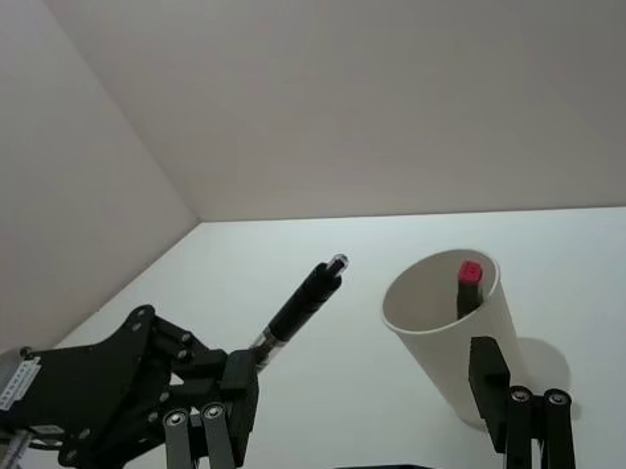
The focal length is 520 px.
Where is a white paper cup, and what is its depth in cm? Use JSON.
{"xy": [420, 304], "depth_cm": 40.8}
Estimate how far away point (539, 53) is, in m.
0.482
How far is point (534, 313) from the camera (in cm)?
46.5
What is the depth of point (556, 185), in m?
0.560
